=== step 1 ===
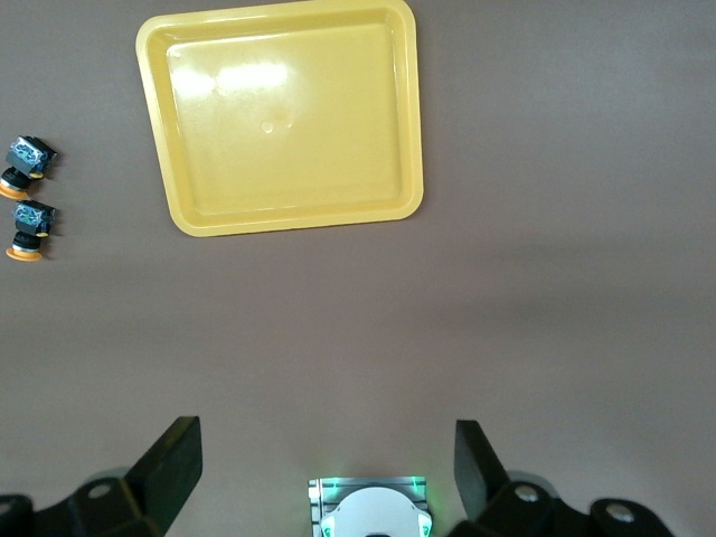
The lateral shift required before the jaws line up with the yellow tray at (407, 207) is 8 cm to the right.
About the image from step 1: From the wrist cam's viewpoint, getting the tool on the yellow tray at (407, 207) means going up.
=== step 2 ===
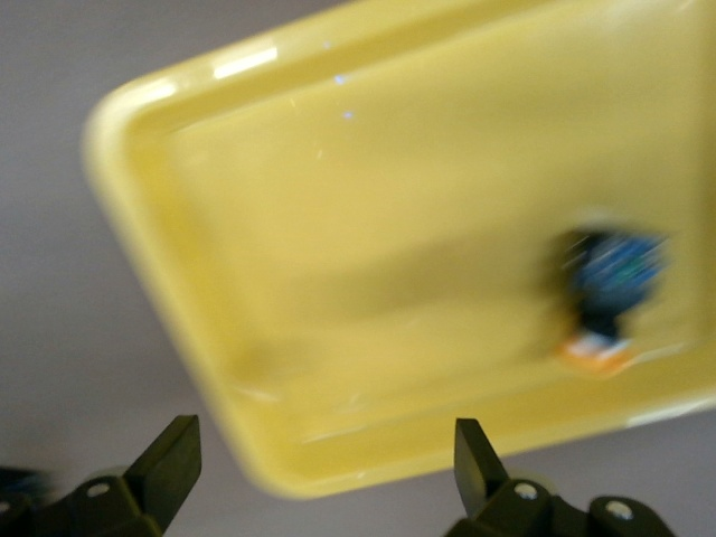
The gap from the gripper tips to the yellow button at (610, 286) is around 17 cm.
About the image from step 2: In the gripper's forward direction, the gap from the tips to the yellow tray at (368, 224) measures 9 cm.
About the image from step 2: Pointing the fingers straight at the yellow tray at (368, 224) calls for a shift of 2 cm to the right and 8 cm up.
